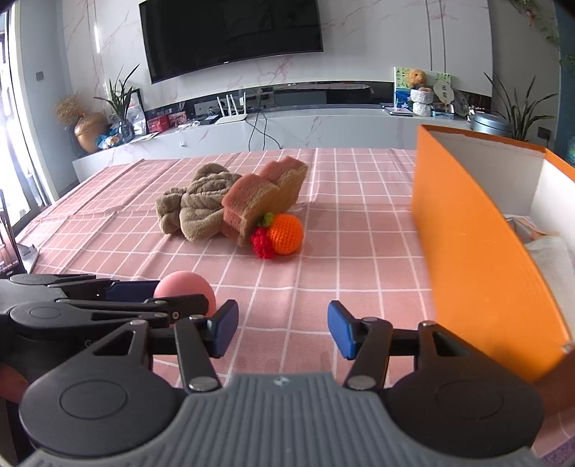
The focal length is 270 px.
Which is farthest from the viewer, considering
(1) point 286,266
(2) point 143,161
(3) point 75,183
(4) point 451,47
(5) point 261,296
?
(3) point 75,183

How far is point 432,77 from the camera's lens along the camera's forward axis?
125.0 cm

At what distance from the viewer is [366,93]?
4.788 ft

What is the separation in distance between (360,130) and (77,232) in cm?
141.8

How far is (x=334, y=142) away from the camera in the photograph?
145.4cm

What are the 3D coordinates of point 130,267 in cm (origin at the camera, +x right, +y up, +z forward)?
(-19.2, -3.2, 29.7)

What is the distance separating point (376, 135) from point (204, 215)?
4.504ft

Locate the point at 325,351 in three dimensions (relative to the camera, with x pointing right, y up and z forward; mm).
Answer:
(31, -82, 189)

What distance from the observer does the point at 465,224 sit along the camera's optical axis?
150mm

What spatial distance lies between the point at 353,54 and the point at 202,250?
1617 millimetres

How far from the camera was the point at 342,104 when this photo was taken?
153.3 cm

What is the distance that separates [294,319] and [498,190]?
32.2 centimetres

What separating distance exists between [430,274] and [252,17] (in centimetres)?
169.5

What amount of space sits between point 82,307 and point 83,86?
2653 millimetres

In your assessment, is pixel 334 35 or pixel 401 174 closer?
pixel 401 174

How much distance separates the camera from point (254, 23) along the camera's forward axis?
3.946 ft

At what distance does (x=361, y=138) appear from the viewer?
55.42 inches

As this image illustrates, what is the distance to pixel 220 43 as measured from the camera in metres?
1.306

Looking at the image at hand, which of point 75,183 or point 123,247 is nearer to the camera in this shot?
point 123,247

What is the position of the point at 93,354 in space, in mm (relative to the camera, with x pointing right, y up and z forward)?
(-58, -34, 62)

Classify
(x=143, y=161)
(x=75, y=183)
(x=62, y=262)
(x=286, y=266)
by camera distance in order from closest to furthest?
1. (x=286, y=266)
2. (x=62, y=262)
3. (x=143, y=161)
4. (x=75, y=183)

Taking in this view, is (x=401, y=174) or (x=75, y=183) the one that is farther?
(x=75, y=183)

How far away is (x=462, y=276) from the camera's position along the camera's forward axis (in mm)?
151
